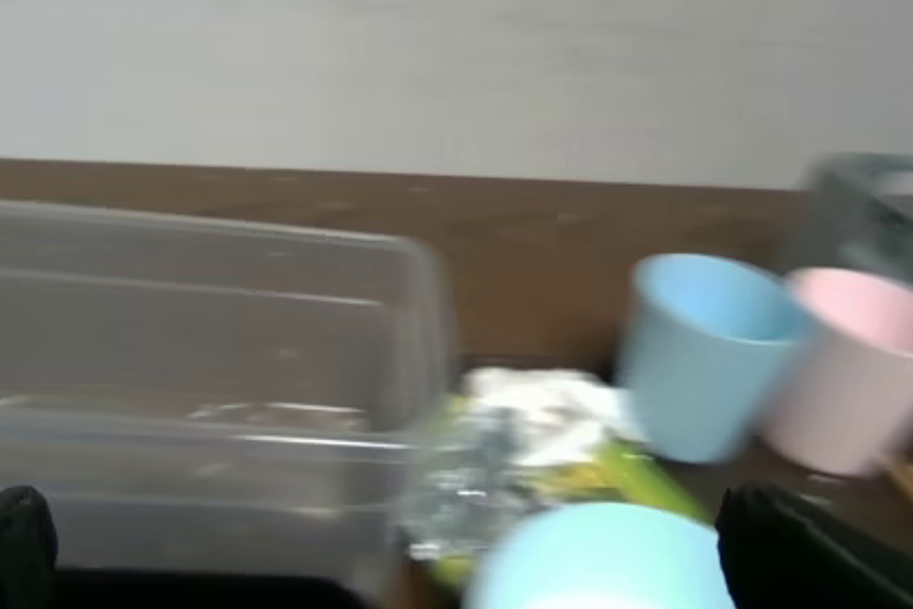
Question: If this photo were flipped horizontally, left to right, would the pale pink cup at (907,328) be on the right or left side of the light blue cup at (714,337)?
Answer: left

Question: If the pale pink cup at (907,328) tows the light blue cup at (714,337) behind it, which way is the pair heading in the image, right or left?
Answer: right

